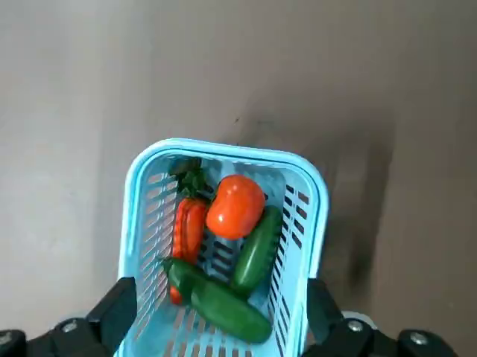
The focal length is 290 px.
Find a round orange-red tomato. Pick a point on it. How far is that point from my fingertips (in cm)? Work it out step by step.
Where the fingertips would meet: at (223, 280), depth ~ 15.6 cm
Round orange-red tomato: at (235, 207), depth ~ 35.8 cm
Forward = object depth - fingertip depth = 35.8 - 15.6 = 20.2 cm
Right of the fingertips ~ 0.3 cm
Down from the fingertips ~ -2.0 cm
Distance = sqrt(forward**2 + right**2 + down**2) = sqrt(20.2**2 + 0.3**2 + (-2.0)**2) = 20.3 cm
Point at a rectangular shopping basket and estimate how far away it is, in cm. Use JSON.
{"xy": [223, 149], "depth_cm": 27.5}
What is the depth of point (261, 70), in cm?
41.2
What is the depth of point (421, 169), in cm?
42.8
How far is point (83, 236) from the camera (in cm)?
44.4
